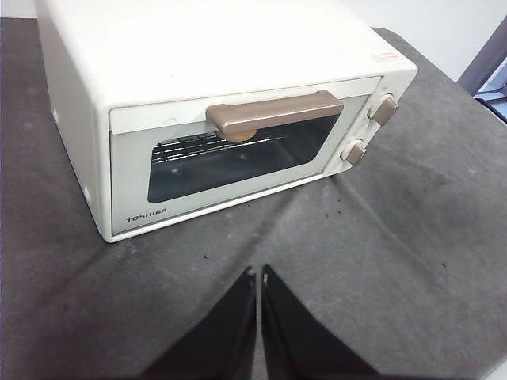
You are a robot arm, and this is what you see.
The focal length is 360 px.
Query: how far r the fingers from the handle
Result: 179 millimeters
